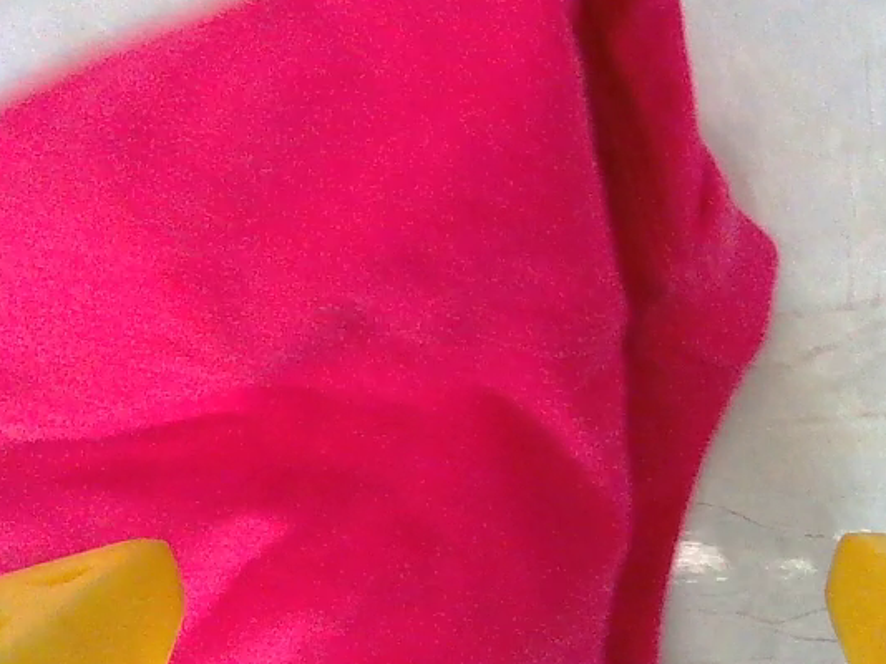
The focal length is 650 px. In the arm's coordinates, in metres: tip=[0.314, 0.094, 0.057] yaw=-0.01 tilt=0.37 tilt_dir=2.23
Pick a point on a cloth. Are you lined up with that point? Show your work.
Cloth: at (372, 289)
Spot straight below the gripper: (543, 476)
Gap right in the image ≈ -0.031 m
Gap up in the image ≈ 0.037 m
Image right, in the arm's axes = (cos(yaw), sin(yaw)) = (cos(-0.01), sin(-0.01)) = (1.000, -0.010)
Image up, in the arm's axes = (-sin(yaw), cos(yaw)) = (0.010, 1.000)
Move = gap right * image right + gap up * image up = -0.031 * (1.000, -0.010) + 0.037 * (0.010, 1.000) = (-0.031, 0.037) m
Goal = tip + move = (0.314, 0.094) + (-0.031, 0.037) = (0.283, 0.131) m
Length of the move = sqrt((-0.031)^2 + 0.037^2) = 0.048 m
Lined up (within 0.02 m)? 0.048 >= 0.02, so no
